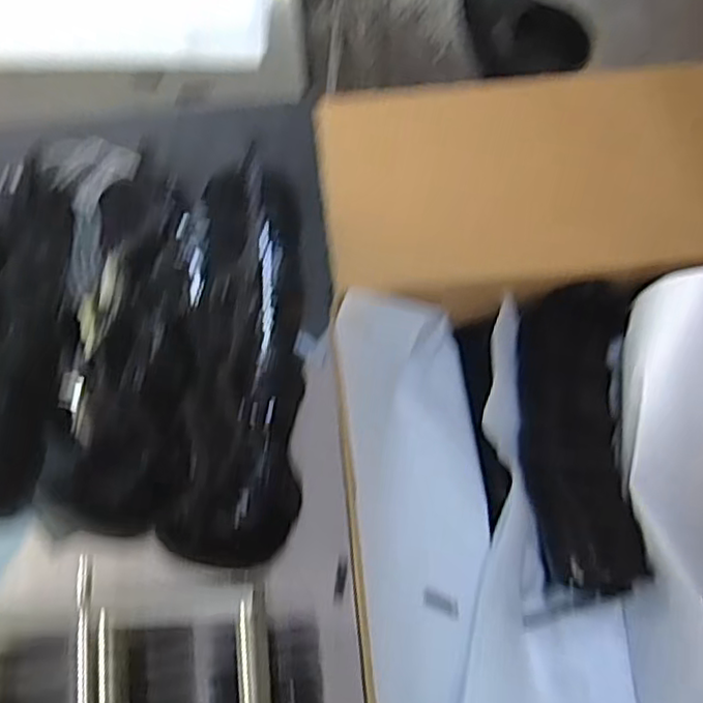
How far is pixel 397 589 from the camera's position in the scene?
1.546ft

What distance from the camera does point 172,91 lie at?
52.3cm

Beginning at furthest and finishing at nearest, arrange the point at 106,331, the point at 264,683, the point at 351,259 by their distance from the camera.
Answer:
the point at 351,259, the point at 106,331, the point at 264,683

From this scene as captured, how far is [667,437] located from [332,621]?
244 millimetres

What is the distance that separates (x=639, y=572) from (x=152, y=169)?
0.442m

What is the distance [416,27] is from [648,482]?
1.667ft

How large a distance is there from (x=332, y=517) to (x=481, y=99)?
12.18 inches

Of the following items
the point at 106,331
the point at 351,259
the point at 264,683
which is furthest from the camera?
the point at 351,259

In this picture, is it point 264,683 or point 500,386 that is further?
point 500,386

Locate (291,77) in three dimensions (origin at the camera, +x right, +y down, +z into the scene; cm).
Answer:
(-4.5, -20.6, 52.5)

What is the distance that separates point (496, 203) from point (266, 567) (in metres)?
0.290

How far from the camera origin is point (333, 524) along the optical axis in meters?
0.438

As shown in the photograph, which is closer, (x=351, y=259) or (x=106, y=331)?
(x=106, y=331)

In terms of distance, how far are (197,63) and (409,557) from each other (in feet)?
1.335

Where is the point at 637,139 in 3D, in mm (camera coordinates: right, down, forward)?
(204, -151, 493)

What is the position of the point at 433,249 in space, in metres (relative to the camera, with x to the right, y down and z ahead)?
(0.057, -0.071, 0.477)

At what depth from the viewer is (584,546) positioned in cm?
45.1

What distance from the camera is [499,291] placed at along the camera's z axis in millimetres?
492

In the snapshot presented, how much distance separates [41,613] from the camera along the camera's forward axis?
1.368 feet

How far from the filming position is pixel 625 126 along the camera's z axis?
0.496 meters

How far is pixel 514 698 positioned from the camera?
1.512 ft

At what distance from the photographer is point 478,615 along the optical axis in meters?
0.474
